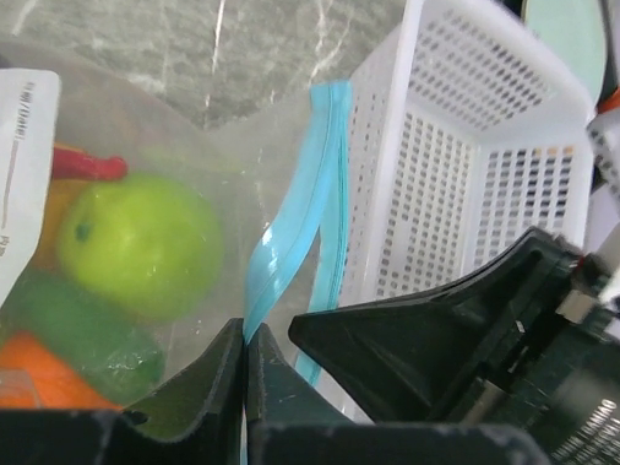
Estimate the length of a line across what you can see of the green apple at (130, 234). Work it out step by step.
True span ≈ 8.1 cm
Opposite edges: (72, 206), (216, 277)
Span in pixels = √((216 - 72)² + (277 - 206)²) = 161 px
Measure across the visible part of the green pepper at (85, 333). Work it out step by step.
True span ≈ 3.3 cm
Opposite edges: (65, 360), (109, 303)
Span in pixels = √((109 - 65)² + (360 - 303)²) = 72 px
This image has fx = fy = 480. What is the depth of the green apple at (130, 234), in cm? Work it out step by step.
Distance from the camera = focal length · true span / span in pixels = 480 · 8.1 / 161 = 24.1 cm
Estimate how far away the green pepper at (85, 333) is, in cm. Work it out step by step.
Distance from the camera = focal length · true span / span in pixels = 480 · 3.3 / 72 = 22.0 cm
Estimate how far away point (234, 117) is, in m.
0.36
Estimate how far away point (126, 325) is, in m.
0.23
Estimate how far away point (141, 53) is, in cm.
32.5
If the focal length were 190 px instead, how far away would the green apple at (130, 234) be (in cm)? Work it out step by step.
Distance from the camera = focal length · true span / span in pixels = 190 · 8.1 / 161 = 9.6 cm
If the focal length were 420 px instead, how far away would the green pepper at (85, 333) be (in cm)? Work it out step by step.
Distance from the camera = focal length · true span / span in pixels = 420 · 3.3 / 72 = 19.2 cm
